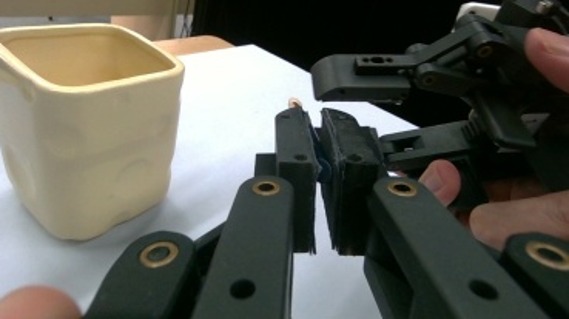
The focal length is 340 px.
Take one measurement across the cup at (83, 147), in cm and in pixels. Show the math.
True size ≈ 13.6 cm
Opposite edges: (83, 25), (83, 239)
Apparent size = 239 − 25 = 214 px
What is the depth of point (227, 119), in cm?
38.2
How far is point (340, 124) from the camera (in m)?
0.10
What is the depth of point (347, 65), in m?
0.15
